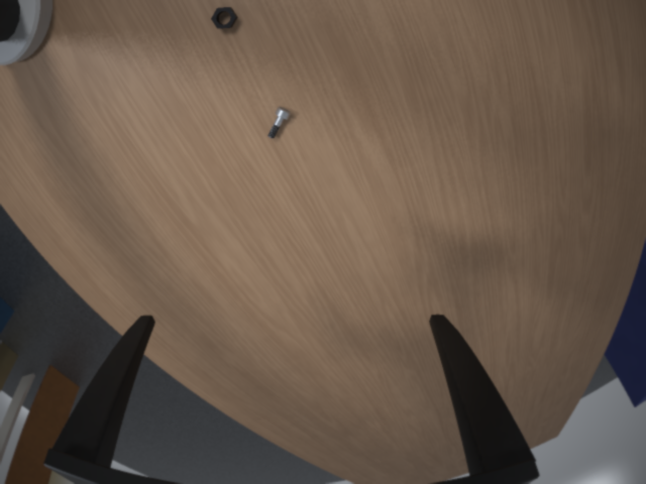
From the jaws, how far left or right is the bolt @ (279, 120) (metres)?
0.016 metres left to line up with the bolt @ (279, 120).
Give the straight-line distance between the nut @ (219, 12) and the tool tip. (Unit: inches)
Around 8.4 inches, I'd say.
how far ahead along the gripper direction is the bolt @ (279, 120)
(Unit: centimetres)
The bolt @ (279, 120) is 17.4 centimetres ahead.
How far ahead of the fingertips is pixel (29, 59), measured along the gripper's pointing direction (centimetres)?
Looks like 17.4 centimetres.
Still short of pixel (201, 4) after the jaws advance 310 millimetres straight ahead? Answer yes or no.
no
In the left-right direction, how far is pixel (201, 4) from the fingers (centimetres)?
From here, 7.1 centimetres left.
